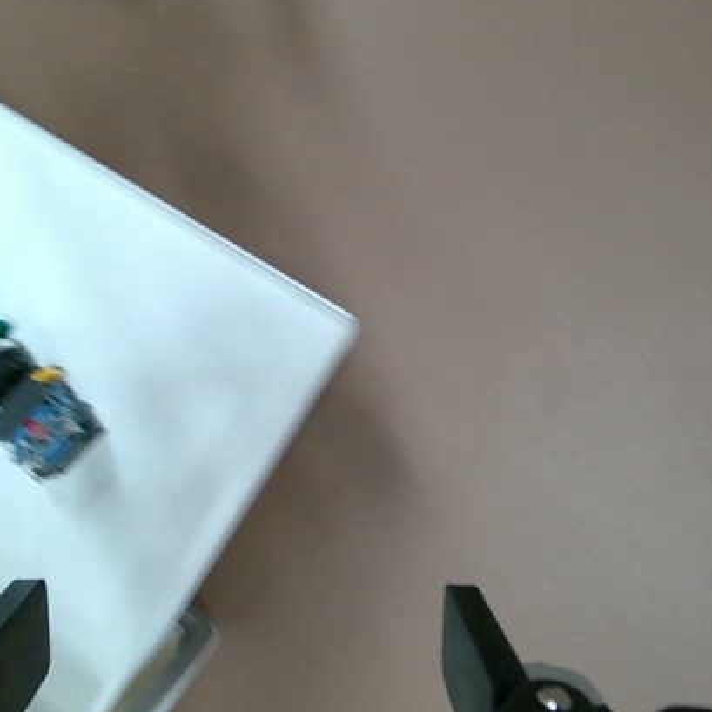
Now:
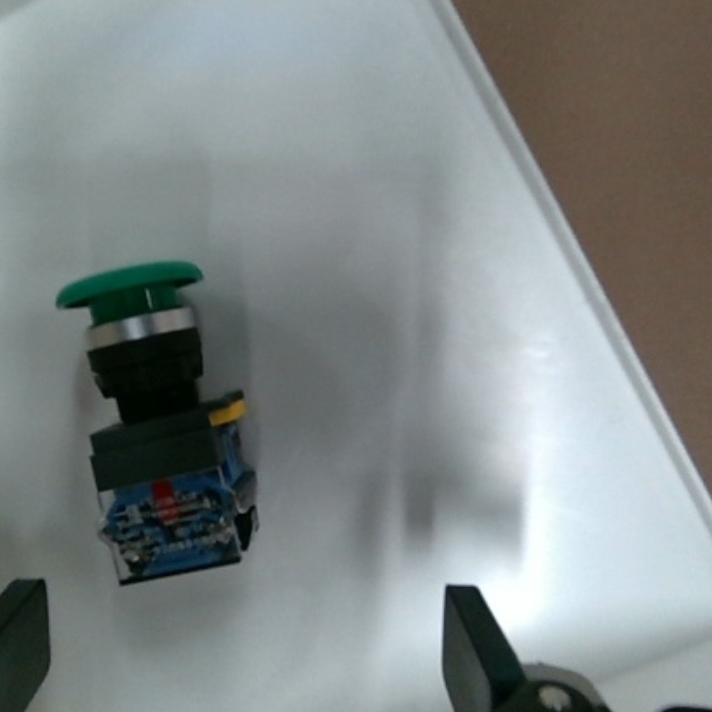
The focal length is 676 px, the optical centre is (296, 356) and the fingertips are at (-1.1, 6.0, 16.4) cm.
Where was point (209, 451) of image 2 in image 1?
[41, 393]
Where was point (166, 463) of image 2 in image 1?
[24, 410]
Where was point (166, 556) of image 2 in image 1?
[50, 455]
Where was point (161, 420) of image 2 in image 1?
[12, 392]
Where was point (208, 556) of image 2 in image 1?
[68, 445]
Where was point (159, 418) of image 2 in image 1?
[11, 392]
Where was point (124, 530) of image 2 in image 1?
[23, 454]
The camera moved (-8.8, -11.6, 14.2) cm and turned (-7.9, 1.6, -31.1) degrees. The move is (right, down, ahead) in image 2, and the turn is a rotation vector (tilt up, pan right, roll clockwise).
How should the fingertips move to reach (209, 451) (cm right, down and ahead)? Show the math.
Same point in image 1: (41, 393)
Lens distortion: small
With the camera's turn undone = (41, 393) rotated by (7.9, -1.6, 31.1) degrees = (59, 158)
Parallax in y = 158 − 451 = -293 px
Pixels from centre = 158 − 356 = -198 px
Depth = (focal length × move down − pixels from centre × move ahead) / parallax = (676 × (-11.6) − (-198) × 14.2) / (-293) = (-7841.6 − (-2811.6)) / (-293) = -5030 / (-293) = 17.2 cm
Right of the camera = (x − centre x) × depth / focal length = (209 − 296) × 17.2 / 676 = -2.2 cm
Down from the camera = (y − centre y) × depth / focal length = (451 − 356) × 17.2 / 676 = 2.4 cm
Offset = (right, down, depth) − fingertips = (-2.2, 2.4, 17.2) − (-1.1, 6.0, 16.4) = (-1.1, -3.6, 0.8) cm
Would the fingertips close on that exact spot? no
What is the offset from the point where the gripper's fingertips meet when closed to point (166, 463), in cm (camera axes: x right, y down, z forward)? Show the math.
Same point in image 1: (24, 410)
Lens distortion: small
With the camera's turn undone = (24, 410) rotated by (7.9, -1.6, 31.1) degrees = (35, 164)
Parallax in y = 164 − 463 = -299 px
Pixels from centre = 164 − 356 = -192 px
Depth = (focal length × move down − pixels from centre × move ahead) / parallax = (676 × (-11.6) − (-192) × 14.2) / (-299) = (-7841.6 − (-2726.4)) / (-299) = -5115.2 / (-299) = 17.1 cm
Right of the camera = (x − centre x) × depth / focal length = (166 − 296) × 17.1 / 676 = -3.3 cm
Down from the camera = (y − centre y) × depth / focal length = (463 − 356) × 17.1 / 676 = 2.7 cm
Offset = (right, down, depth) − fingertips = (-3.3, 2.7, 17.1) − (-1.1, 6.0, 16.4) = (-2.2, -3.3, 0.7) cm
Would the fingertips close on that exact spot? no
